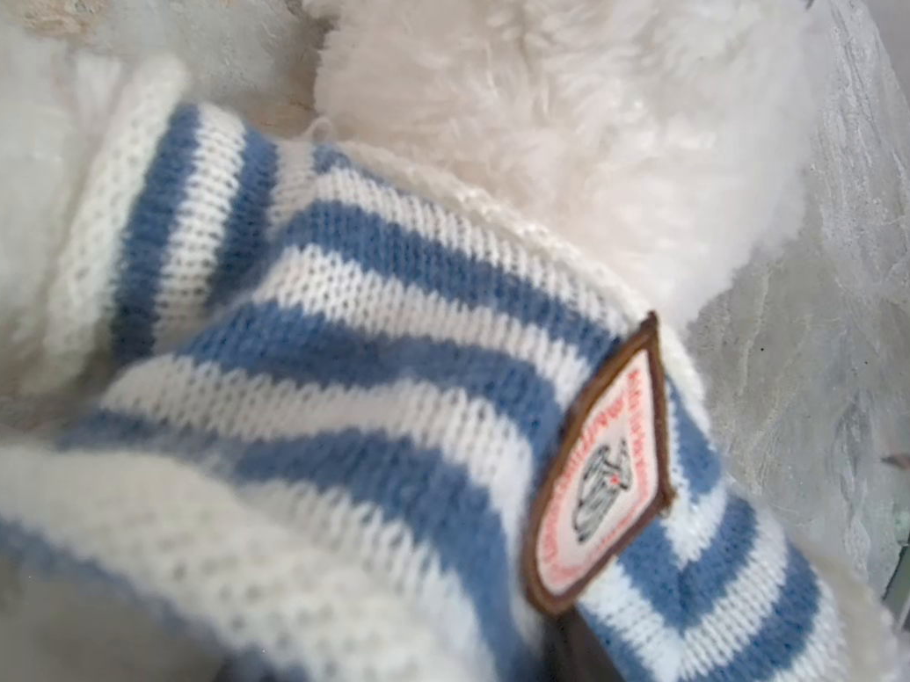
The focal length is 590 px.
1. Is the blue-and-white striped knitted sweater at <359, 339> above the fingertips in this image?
Yes.
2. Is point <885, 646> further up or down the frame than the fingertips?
Down.
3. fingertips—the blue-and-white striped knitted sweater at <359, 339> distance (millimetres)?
About 47 mm.
